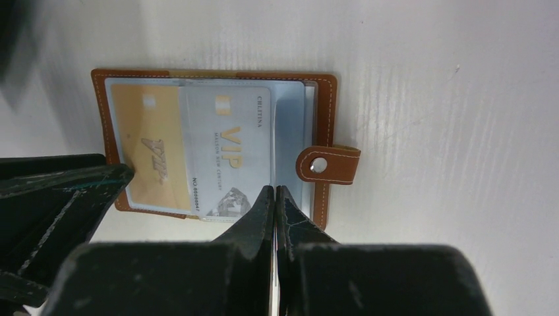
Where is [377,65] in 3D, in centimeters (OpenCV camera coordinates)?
(5.4, -5.1, 15.6)

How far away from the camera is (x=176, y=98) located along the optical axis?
17.5 centimetres

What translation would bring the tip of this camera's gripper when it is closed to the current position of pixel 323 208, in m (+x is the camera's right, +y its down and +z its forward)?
(0.032, 0.016, 0.040)

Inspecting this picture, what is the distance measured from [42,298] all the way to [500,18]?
270 millimetres

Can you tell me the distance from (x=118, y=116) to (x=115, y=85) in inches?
0.80

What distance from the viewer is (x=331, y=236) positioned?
0.20 meters

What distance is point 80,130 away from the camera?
205mm

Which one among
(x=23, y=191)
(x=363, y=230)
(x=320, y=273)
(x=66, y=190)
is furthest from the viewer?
(x=363, y=230)

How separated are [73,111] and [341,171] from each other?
0.19m

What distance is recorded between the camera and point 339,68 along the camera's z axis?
0.524 feet

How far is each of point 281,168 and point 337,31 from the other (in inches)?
3.34

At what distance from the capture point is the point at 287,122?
16.9cm

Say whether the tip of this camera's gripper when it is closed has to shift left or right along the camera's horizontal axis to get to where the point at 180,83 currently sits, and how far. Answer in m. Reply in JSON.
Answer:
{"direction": "left", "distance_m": 0.057}

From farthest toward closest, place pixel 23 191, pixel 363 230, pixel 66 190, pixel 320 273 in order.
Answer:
1. pixel 363 230
2. pixel 66 190
3. pixel 23 191
4. pixel 320 273

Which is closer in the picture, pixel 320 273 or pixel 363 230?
pixel 320 273

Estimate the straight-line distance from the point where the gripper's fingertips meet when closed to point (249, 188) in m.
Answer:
0.04

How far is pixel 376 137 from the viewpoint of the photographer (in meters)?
0.17

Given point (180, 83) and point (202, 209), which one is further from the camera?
point (202, 209)

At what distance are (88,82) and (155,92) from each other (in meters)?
0.05

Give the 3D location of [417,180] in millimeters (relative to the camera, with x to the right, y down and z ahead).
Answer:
(85, 13, 173)

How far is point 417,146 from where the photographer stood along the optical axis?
0.17 m

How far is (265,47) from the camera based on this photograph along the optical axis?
0.16 metres

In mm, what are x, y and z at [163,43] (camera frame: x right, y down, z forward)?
(-69, -71, 172)

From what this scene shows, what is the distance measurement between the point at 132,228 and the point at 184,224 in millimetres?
48

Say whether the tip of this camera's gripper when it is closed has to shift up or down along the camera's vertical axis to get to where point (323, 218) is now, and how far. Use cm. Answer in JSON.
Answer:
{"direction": "down", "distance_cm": 2.4}

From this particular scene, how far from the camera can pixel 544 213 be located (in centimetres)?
16.7

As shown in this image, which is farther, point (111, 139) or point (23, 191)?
point (111, 139)
